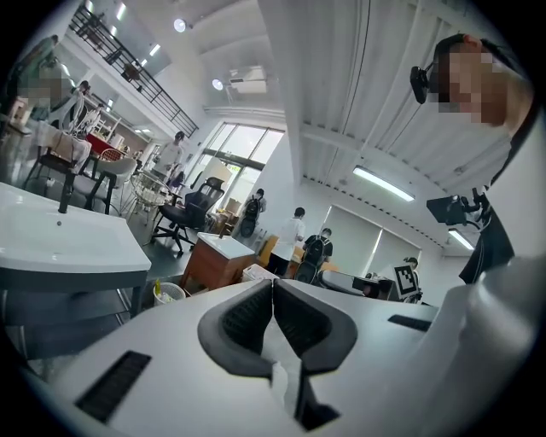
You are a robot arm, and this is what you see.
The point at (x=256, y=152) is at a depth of 16.3 feet.
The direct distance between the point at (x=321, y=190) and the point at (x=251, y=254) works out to 10.5 feet.
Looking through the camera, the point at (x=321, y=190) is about 12.7 feet away.
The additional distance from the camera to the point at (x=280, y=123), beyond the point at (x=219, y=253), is 11.7 feet.
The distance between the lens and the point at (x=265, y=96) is 13.5 feet.
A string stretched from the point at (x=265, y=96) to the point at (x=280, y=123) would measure 4.2 feet.
